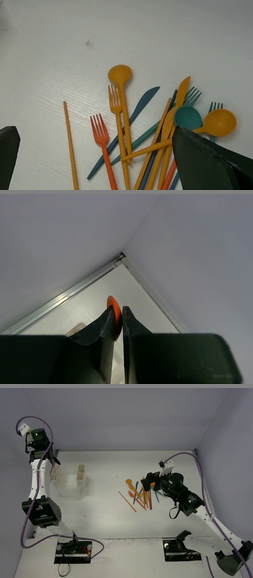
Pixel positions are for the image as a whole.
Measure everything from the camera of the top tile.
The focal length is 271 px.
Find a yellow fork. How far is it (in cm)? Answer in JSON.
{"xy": [118, 131], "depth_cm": 42.0}
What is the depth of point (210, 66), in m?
0.442
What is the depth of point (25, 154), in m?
0.445
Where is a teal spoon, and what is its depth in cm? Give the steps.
Pixel: (188, 116)
Edges: (175, 117), (201, 117)
Apparent size = 201 - 175 = 26 px
True size ≈ 3.9 cm
Distance from the camera = focal length · true size / apparent size = 271 · 3.9 / 26 = 40.6 cm
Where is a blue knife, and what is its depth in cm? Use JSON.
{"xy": [136, 112], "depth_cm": 43.4}
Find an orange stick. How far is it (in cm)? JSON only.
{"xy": [72, 158], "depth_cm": 42.4}
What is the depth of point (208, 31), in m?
0.470
